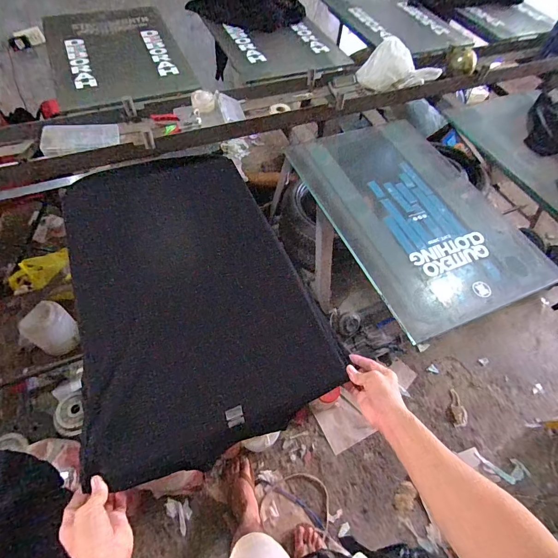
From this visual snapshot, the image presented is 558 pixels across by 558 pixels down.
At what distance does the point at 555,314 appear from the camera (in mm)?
1688

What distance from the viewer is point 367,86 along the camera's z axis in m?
1.097

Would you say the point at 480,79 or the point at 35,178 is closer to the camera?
the point at 35,178

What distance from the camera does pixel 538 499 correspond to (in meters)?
1.320

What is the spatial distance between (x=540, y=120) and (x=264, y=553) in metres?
1.348

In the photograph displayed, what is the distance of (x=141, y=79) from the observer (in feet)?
3.637

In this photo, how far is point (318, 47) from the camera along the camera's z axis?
1.271 m

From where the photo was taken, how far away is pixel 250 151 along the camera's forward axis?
2411 mm

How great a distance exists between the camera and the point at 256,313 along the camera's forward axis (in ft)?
2.324

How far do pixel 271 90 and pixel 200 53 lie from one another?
1362 millimetres

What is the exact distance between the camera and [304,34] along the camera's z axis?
132.9 centimetres

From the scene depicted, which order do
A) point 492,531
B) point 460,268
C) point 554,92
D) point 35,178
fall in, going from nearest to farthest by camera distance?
point 492,531 → point 460,268 → point 35,178 → point 554,92

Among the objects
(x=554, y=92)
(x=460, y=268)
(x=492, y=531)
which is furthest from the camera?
(x=554, y=92)

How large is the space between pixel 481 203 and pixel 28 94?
2.459 meters

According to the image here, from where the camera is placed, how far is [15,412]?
1.350 m

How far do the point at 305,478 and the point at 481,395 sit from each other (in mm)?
856

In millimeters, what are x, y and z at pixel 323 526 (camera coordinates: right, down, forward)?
(158, 879, 1223)

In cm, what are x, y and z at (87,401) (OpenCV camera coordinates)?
(-30.9, 19.8, 55.5)

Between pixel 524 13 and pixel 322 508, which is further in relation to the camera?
pixel 524 13

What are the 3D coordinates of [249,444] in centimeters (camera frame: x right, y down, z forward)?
(-10.3, 58.3, 121.4)

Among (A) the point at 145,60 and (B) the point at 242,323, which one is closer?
(B) the point at 242,323

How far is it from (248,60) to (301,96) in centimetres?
26.2

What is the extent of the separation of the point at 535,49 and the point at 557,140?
637mm
